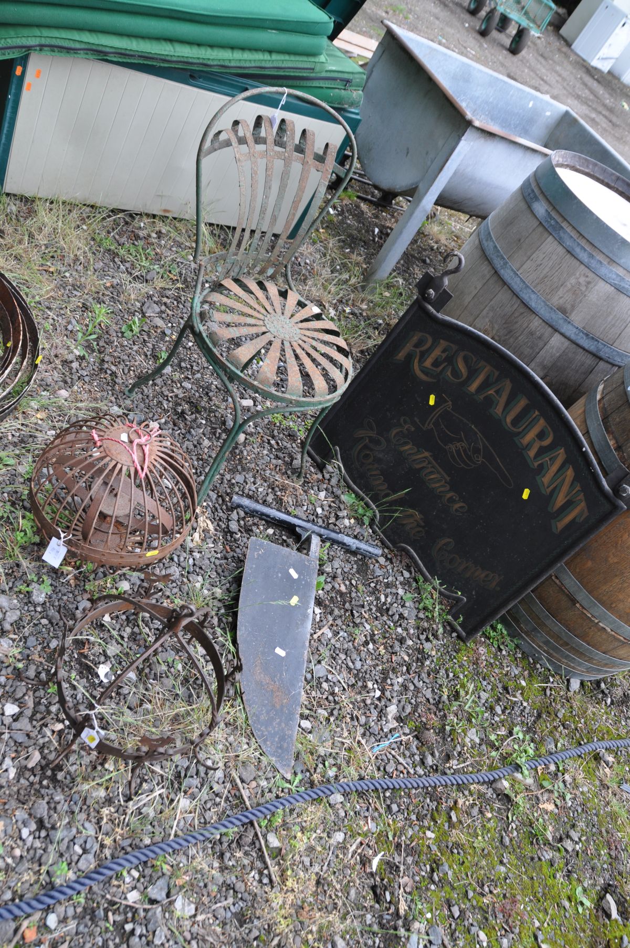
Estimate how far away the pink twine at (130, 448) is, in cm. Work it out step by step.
Edges: (92, 438), (162, 438)
Actual size ≈ 21.0 cm
Apparent size = 162 − 92 = 70 px
Focal length ≈ 700 px
Distance from the camera = focal length × actual size / apparent size = 700 × 21.0 / 70 = 210.0 cm
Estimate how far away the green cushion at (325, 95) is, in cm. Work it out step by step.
Edges: (296, 89), (362, 95)
Actual size ≈ 34.6 cm
Apparent size = √((362 − 296)² + (95 − 89)²) = 66 px
Distance from the camera = focal length × actual size / apparent size = 700 × 34.6 / 66 = 367.0 cm
